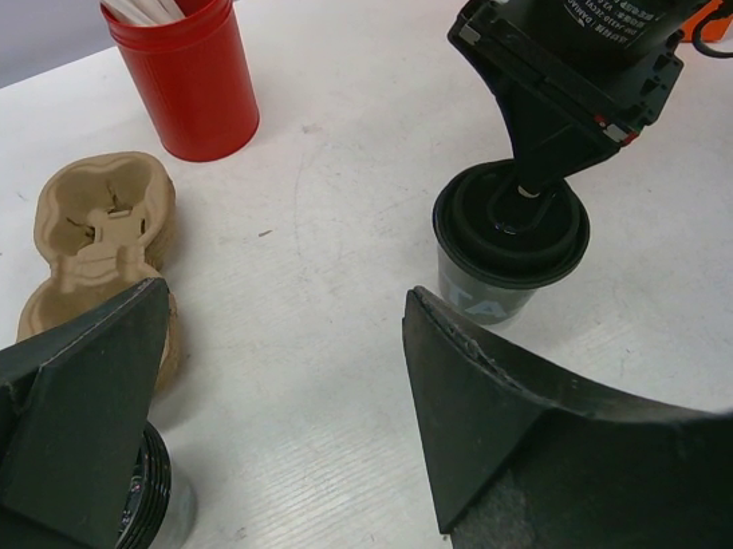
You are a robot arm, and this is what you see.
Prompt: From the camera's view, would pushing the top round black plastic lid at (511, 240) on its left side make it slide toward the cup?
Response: No

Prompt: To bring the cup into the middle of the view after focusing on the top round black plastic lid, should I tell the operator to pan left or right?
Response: Left

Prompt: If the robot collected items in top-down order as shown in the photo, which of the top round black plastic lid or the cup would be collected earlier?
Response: The cup

